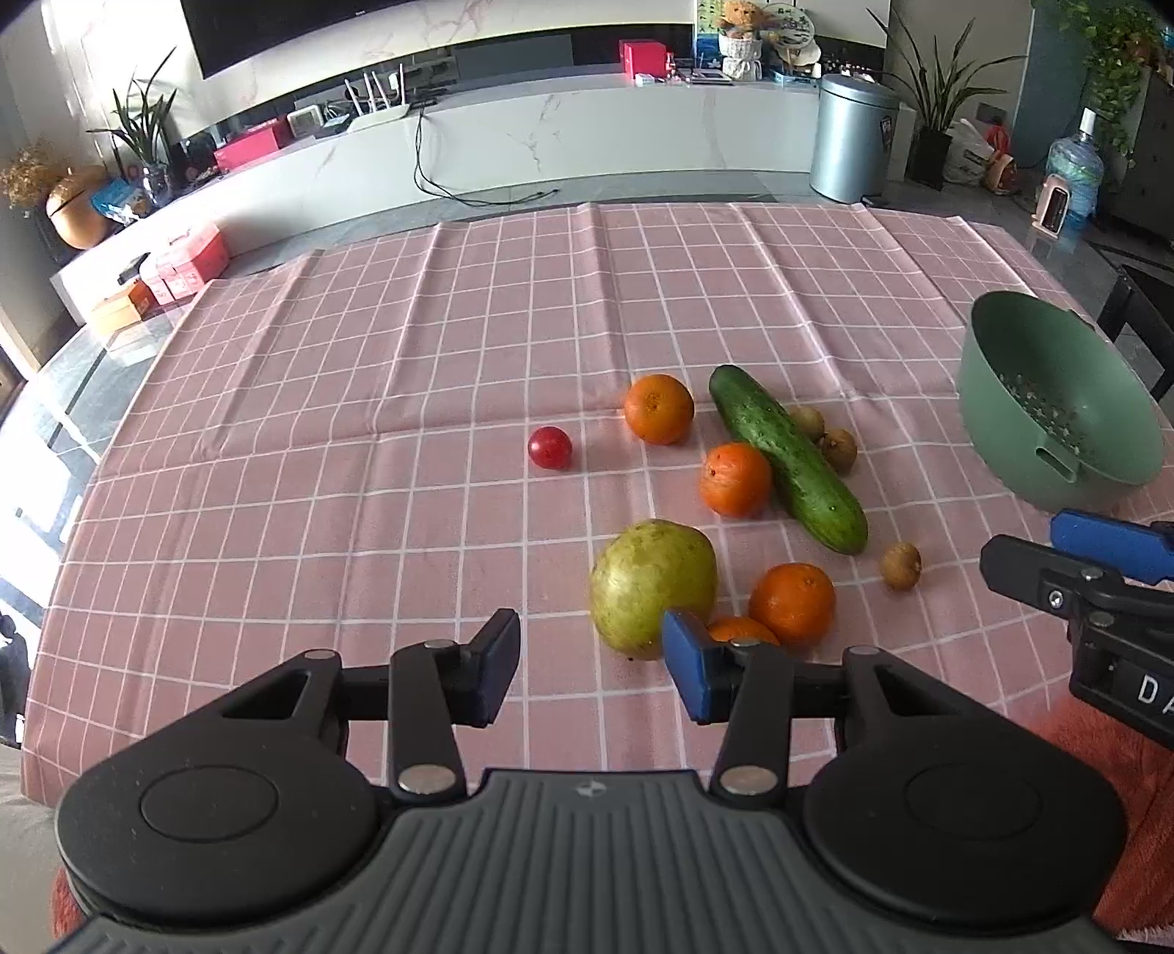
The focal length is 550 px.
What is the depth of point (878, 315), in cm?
43.5
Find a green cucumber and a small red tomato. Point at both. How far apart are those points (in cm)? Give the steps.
Green cucumber: at (785, 456), depth ≈ 30.7 cm
Small red tomato: at (549, 448), depth ≈ 34.1 cm
Gap across the image ≈ 14.0 cm
Depth gap = 34.1 − 30.7 = 3.4 cm
Total distance = √(gap across the image² + depth gap²) = √(14.0² + 3.4²) = 14.4 cm
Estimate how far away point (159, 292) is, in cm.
140.1
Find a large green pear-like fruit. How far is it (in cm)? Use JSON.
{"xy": [652, 587], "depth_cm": 24.2}
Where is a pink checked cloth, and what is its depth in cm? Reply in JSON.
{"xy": [366, 439], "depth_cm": 38.4}
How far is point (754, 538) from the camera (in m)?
0.315
